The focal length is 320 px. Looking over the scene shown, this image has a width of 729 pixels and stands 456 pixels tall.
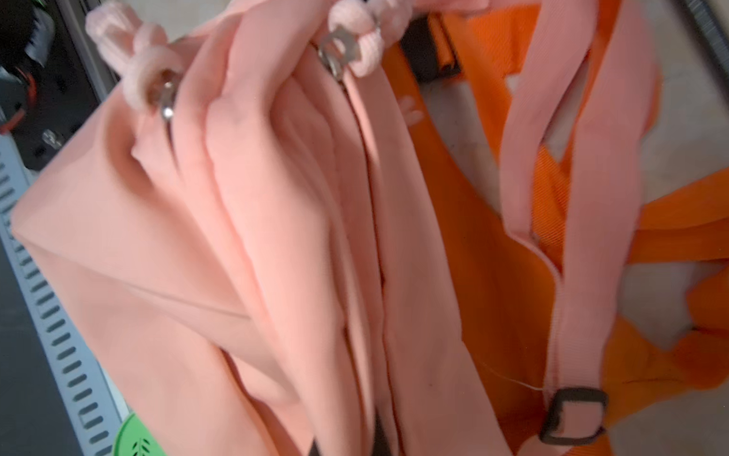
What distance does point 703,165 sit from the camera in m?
0.219

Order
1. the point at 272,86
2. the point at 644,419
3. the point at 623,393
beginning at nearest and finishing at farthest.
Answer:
the point at 272,86, the point at 623,393, the point at 644,419

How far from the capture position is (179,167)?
68 millimetres

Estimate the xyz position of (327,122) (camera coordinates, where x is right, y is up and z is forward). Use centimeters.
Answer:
(-1.0, 2.5, 8.1)

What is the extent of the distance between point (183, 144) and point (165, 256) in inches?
0.93

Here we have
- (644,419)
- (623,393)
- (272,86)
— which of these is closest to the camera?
(272,86)

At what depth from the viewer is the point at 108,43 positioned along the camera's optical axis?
0.075 meters

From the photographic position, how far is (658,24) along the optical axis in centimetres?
22.4

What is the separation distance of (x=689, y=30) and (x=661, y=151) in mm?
72

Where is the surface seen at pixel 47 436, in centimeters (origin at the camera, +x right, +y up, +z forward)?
(-24.9, -15.2, 22.6)

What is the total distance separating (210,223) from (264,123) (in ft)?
0.076

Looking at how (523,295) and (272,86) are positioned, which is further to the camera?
(523,295)

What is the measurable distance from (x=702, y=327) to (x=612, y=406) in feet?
0.274

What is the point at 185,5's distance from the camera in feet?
0.786

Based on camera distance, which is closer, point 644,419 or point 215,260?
point 215,260

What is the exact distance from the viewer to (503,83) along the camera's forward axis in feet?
0.722

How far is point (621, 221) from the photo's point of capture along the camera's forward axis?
192mm

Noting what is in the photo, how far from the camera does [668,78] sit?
22.3cm

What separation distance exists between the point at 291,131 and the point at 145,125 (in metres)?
0.035

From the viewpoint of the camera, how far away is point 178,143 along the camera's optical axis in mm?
67

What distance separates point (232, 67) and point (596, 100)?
0.209 metres

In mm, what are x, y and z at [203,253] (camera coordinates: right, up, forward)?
(-37, -5, 70)
